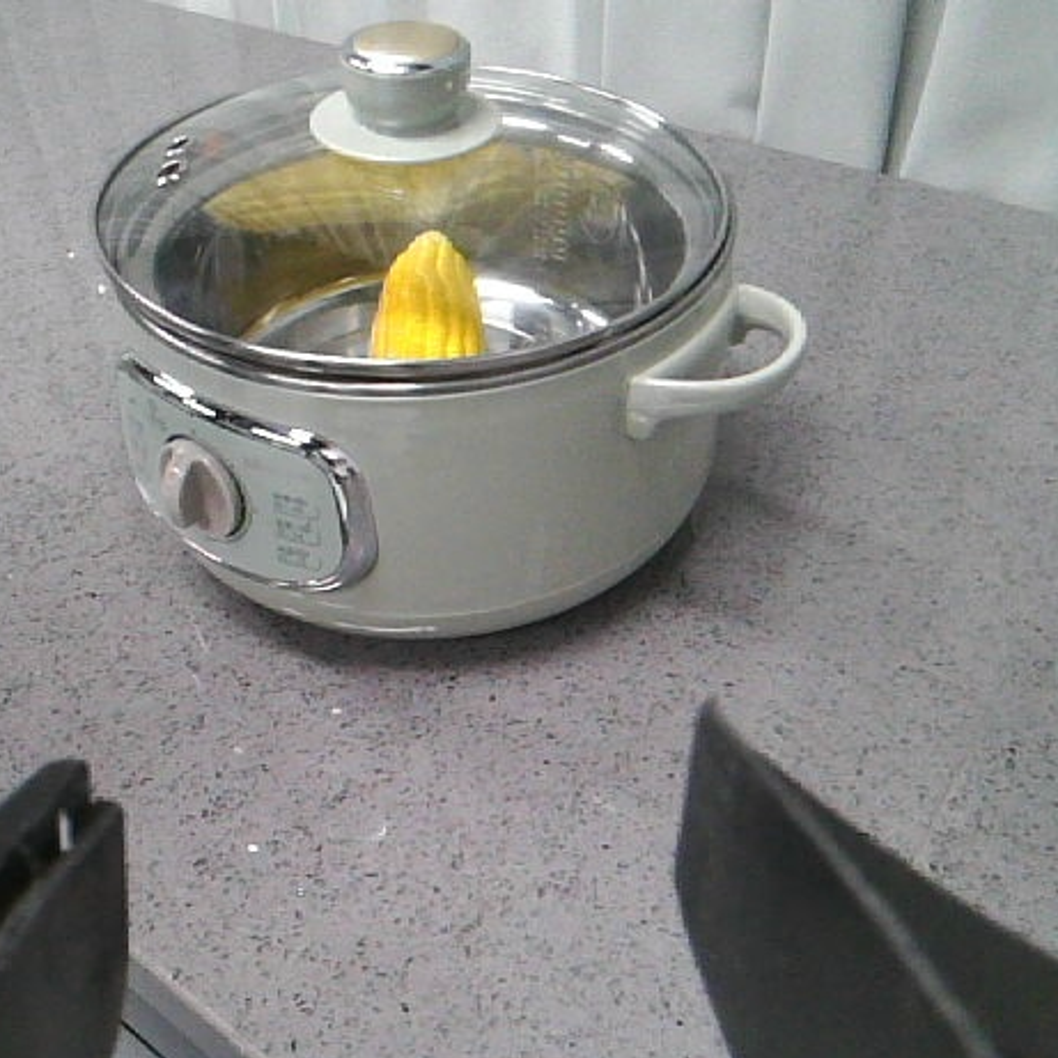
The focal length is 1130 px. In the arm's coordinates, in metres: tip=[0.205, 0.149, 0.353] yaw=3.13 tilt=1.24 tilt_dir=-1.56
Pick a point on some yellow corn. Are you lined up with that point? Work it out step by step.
Yellow corn: pixel (428, 320)
Where the gripper would land if it went straight down: below the image
Error right in the image ~ 0.010 m
Error up in the image ~ 0.338 m
Image right, in the arm's axes = (cos(yaw), sin(yaw)) = (cos(3.13), sin(3.13)) = (-1.000, 0.012)
Image up, in the arm's axes = (-sin(yaw), cos(yaw)) = (-0.012, -1.000)
Move = error right * image right + error up * image up = 0.010 * (-1.000, 0.012) + 0.338 * (-0.012, -1.000) = (-0.014, -0.338) m
Target = tip + move = (0.205, 0.149) + (-0.014, -0.338) = (0.191, -0.189) m
Distance to move = sqrt((-0.014)**2 + (-0.338)**2) = 0.338 m
Lined up (within 0.02 m)? 0.338 >= 0.02, so no
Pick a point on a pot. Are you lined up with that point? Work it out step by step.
Pot: pixel (462, 494)
Where the gripper would land if it went straight down: below the image
Error right in the image ~ 0.016 m
Error up in the image ~ 0.226 m
Image right, in the arm's axes = (cos(yaw), sin(yaw)) = (cos(3.13), sin(3.13)) = (-1.000, 0.012)
Image up, in the arm's axes = (-sin(yaw), cos(yaw)) = (-0.012, -1.000)
Move = error right * image right + error up * image up = 0.016 * (-1.000, 0.012) + 0.226 * (-0.012, -1.000) = (-0.019, -0.226) m
Target = tip + move = (0.205, 0.149) + (-0.019, -0.226) = (0.186, -0.077) m
Distance to move = sqrt((-0.019)**2 + (-0.226)**2) = 0.227 m
Lined up (within 0.02 m)? 0.227 >= 0.02, so no
